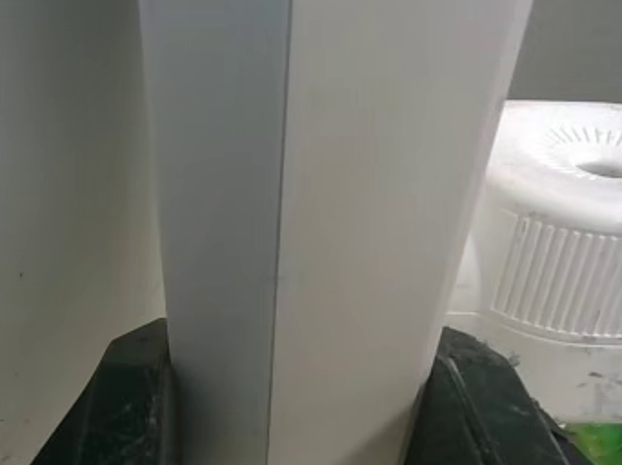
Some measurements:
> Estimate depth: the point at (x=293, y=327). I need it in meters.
0.072 m.
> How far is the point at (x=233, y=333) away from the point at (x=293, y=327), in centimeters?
0.6 cm.
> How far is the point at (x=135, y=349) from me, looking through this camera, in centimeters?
8.0 cm.
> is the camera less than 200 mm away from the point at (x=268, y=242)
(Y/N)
Y.
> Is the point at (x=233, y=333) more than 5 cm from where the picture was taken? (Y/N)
Y.
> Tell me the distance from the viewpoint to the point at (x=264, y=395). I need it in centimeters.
7.7 cm.
